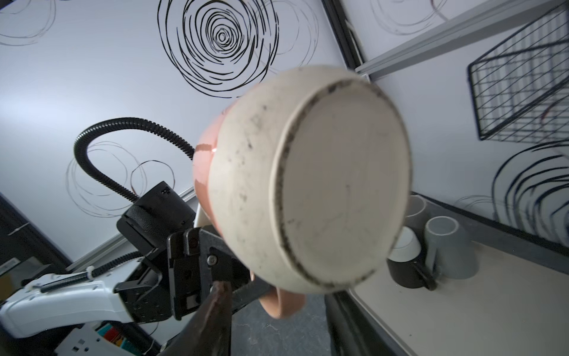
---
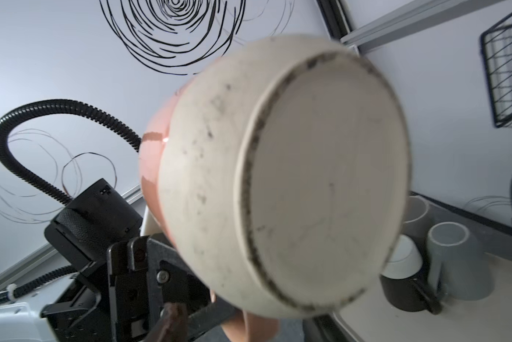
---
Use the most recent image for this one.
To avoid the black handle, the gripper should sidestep left.
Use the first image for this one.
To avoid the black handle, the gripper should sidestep left.
